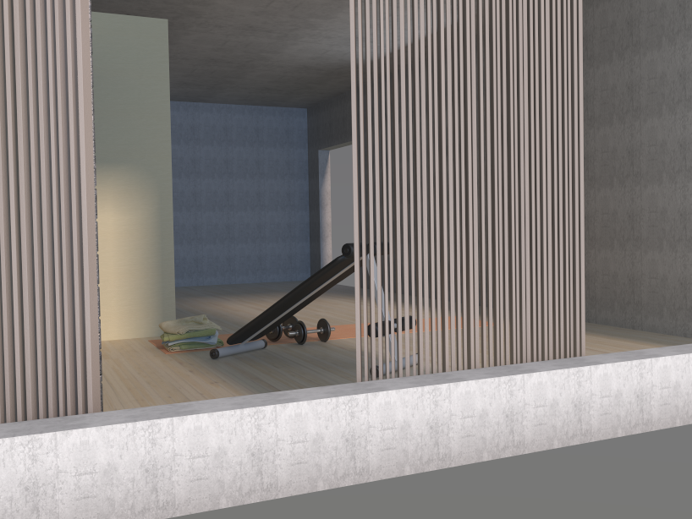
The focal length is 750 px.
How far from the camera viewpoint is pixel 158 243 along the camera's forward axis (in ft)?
19.7

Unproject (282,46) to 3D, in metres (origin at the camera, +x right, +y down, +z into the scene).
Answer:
(-0.67, -2.25, 7.91)

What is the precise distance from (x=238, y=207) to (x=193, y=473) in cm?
947

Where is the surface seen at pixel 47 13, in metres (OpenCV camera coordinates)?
(-0.92, -0.76, 2.35)

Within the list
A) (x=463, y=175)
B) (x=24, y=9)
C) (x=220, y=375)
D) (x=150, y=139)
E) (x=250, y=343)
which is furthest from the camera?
(x=150, y=139)

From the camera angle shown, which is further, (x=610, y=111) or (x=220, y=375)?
(x=610, y=111)

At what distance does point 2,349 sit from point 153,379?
6.49 feet

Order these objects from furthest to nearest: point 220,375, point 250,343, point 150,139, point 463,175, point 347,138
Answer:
point 347,138 → point 150,139 → point 250,343 → point 220,375 → point 463,175

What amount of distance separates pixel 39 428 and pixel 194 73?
762 centimetres

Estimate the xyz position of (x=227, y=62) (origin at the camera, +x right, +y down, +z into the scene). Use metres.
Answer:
(-1.36, -2.27, 8.63)

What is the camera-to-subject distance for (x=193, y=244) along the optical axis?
1138cm

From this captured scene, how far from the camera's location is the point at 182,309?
8.00m

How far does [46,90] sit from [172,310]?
3.83 meters

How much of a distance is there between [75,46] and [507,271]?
182cm

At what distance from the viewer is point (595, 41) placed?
6.07m

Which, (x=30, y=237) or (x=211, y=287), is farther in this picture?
(x=211, y=287)

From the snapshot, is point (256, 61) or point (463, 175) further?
point (256, 61)

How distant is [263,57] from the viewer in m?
8.40

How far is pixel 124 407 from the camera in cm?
362

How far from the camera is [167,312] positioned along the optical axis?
19.8 feet

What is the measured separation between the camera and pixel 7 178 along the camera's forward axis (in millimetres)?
2336

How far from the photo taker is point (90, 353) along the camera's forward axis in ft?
7.96

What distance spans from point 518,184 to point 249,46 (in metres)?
5.45
